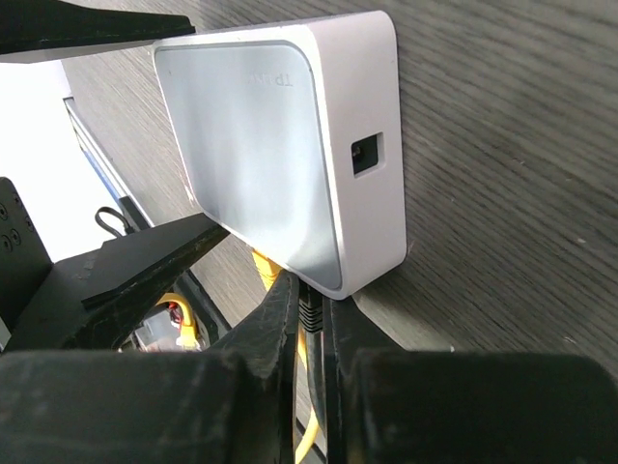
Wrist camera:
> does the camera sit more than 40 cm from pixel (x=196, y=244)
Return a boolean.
False
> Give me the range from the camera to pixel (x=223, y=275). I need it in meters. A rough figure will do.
Around 0.28 m.
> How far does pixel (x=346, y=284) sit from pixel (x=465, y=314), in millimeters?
Around 32 mm.
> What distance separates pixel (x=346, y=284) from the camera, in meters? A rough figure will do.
Around 0.11 m.
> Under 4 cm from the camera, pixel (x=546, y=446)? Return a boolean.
True
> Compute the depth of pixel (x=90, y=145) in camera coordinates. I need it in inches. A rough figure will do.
Around 21 in.
